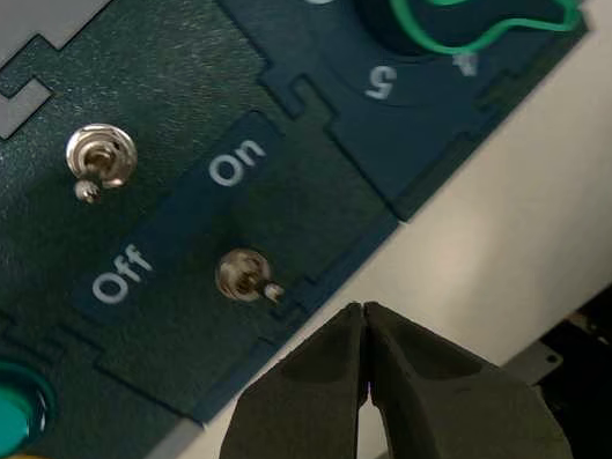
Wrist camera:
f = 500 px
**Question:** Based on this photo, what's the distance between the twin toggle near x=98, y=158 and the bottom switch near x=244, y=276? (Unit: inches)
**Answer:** 2.1 inches

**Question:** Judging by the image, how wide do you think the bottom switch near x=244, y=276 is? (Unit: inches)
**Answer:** 0.7 inches

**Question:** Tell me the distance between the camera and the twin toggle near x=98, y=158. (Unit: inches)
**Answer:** 5.2 inches

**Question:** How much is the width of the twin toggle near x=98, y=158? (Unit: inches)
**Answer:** 0.7 inches

